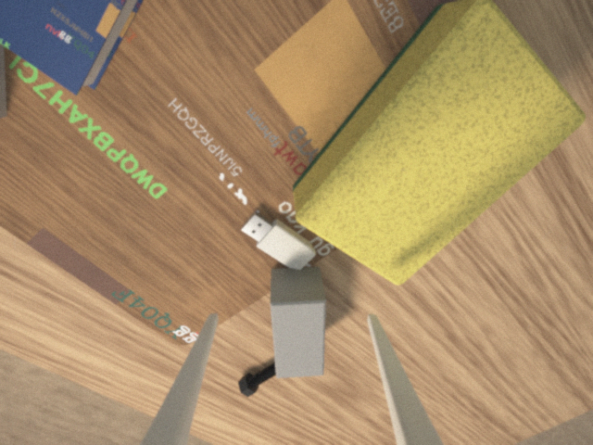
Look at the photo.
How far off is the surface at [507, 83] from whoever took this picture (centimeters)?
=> 11.6 cm.
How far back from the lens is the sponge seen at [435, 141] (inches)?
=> 4.9 in.
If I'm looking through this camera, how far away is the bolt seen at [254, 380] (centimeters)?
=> 23.1 cm.
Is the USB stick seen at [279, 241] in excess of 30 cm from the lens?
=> No.
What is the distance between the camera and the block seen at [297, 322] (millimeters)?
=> 174 mm.
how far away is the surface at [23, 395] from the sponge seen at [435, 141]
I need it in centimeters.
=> 203.7 cm.
